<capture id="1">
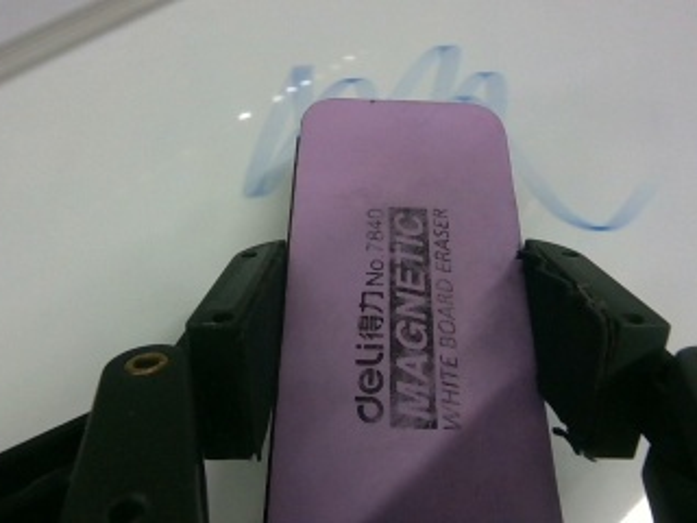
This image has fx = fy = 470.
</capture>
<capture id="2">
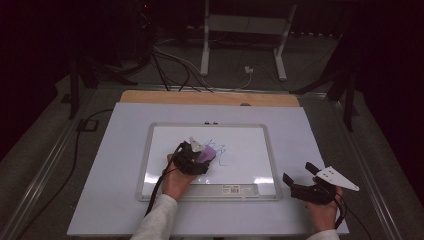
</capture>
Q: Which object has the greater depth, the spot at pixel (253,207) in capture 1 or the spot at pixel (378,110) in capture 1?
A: spot at pixel (253,207) in capture 1
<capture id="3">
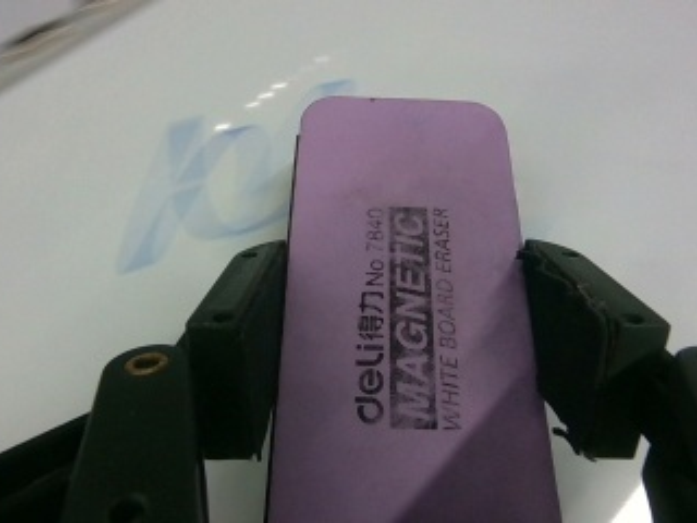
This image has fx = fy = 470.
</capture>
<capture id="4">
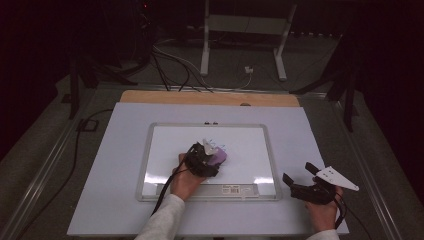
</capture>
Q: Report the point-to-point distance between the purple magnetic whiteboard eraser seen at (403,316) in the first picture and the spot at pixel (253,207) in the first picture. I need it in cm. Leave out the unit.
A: 7.3
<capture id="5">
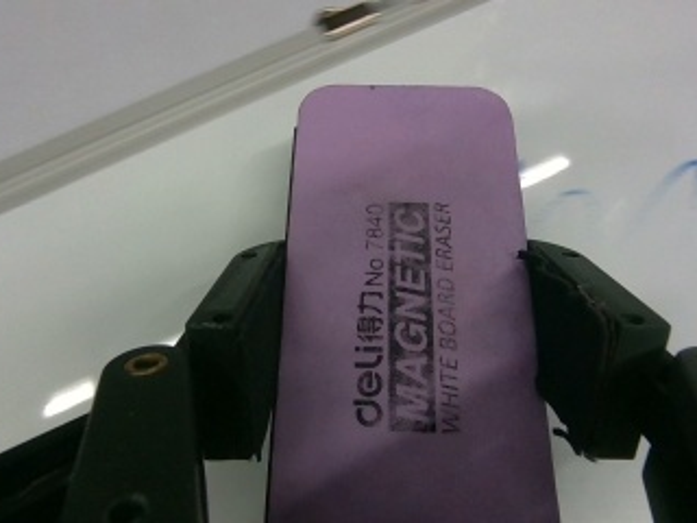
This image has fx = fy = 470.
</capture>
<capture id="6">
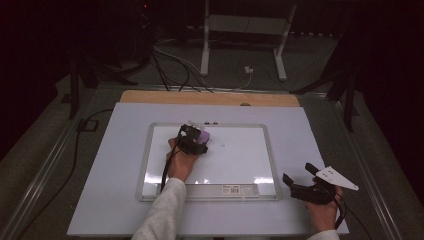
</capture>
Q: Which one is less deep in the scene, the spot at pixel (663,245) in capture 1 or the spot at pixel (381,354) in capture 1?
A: spot at pixel (381,354) in capture 1
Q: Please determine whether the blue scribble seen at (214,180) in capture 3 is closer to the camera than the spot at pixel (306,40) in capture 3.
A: Yes.
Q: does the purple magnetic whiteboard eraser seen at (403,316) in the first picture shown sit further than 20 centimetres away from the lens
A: No.
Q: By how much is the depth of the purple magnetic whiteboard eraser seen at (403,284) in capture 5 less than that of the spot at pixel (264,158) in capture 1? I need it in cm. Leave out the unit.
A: 6.2
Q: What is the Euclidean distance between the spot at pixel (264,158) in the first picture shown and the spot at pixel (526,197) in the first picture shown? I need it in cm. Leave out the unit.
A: 8.1
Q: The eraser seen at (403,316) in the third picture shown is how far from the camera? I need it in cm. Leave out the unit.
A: 8.5
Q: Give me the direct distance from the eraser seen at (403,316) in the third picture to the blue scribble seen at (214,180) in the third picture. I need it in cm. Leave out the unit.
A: 8.9
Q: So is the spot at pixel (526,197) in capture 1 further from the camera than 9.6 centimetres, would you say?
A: Yes.
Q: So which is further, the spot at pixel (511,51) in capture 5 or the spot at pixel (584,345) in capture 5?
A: spot at pixel (511,51) in capture 5
